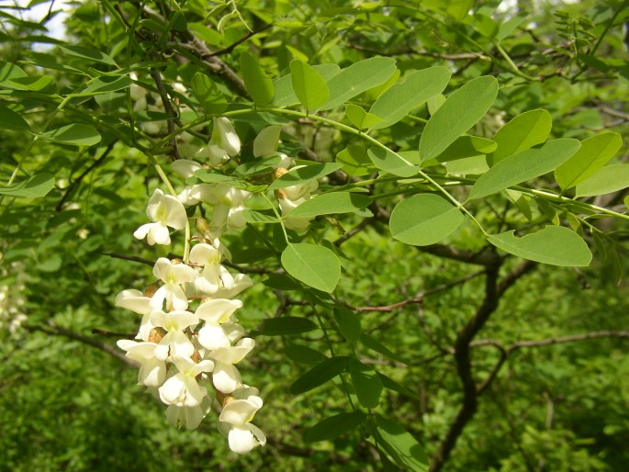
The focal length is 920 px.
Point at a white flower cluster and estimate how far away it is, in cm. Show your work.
Location: (196, 310)
Opposite edges: (198, 423), (215, 120)
Apparent size = sqrt((215 - 198)^2 + (423 - 120)^2) = 303 px
Actual size: about 10.3 cm
Distance from the camera = focal length * actual size / apparent size = 920 * 10.3 / 303 = 31.3 cm
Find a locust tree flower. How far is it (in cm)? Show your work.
Location: (242, 421)
Opposite edges: (241, 453), (243, 387)
Apparent size = sqrt((243 - 241)^2 + (453 - 387)^2) = 66 px
Actual size: about 2.2 cm
Distance from the camera = focal length * actual size / apparent size = 920 * 2.2 / 66 = 30.7 cm
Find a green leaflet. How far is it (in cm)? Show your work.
Location: (524, 166)
Opposite edges: (469, 194), (578, 141)
Apparent size = sqrt((578 - 469)^2 + (194 - 141)^2) = 121 px
Actual size: about 4.1 cm
Distance from the camera = focal length * actual size / apparent size = 920 * 4.1 / 121 = 31.2 cm
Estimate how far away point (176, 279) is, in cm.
30.7
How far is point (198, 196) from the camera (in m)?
0.33
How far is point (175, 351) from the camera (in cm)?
29.6
